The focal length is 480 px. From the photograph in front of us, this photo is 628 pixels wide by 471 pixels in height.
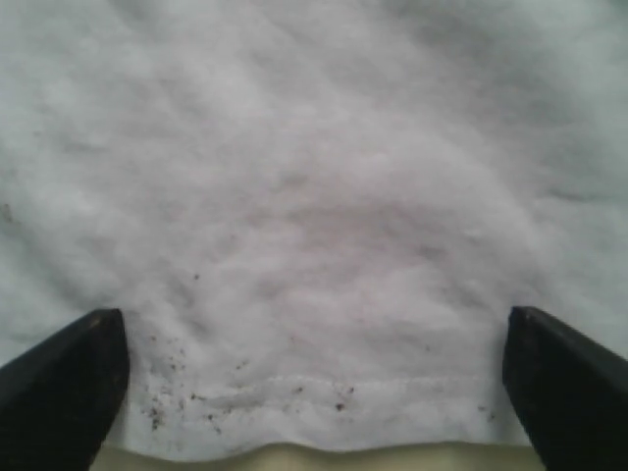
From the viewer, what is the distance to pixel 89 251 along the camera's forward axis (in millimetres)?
112

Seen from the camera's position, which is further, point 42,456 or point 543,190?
point 543,190

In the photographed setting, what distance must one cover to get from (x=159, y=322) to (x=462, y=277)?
0.238 ft

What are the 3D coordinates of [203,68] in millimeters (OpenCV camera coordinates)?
(-24, -32, 107)

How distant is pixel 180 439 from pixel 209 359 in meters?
0.02

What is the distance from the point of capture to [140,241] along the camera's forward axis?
0.11 meters

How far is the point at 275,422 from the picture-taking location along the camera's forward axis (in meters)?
0.12

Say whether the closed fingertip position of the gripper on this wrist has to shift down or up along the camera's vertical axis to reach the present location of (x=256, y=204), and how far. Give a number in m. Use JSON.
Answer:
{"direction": "up", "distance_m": 0.034}

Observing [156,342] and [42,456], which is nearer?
[42,456]

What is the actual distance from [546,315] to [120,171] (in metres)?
0.10

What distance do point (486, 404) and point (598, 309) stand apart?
3.5cm

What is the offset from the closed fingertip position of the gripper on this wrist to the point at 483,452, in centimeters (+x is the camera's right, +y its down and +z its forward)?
(4.1, 2.8, 0.3)

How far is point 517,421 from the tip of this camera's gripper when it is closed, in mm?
53

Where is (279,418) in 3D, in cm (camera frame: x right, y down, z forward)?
(-0.8, 4.9, 11.7)

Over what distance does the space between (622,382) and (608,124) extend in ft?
0.18

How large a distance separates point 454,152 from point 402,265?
0.03 meters

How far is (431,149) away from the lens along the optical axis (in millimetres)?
108

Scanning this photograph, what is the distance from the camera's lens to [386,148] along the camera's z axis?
0.11 m

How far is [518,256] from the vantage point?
11.2 cm

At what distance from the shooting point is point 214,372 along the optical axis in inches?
4.60

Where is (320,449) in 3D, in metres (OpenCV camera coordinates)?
(0.002, 0.058, 0.119)

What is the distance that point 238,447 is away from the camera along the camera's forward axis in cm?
11.8

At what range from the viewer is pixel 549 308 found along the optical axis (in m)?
0.12

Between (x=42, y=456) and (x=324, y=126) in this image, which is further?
(x=324, y=126)

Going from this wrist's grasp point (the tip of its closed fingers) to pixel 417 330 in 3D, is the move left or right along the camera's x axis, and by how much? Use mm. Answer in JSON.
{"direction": "right", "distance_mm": 23}
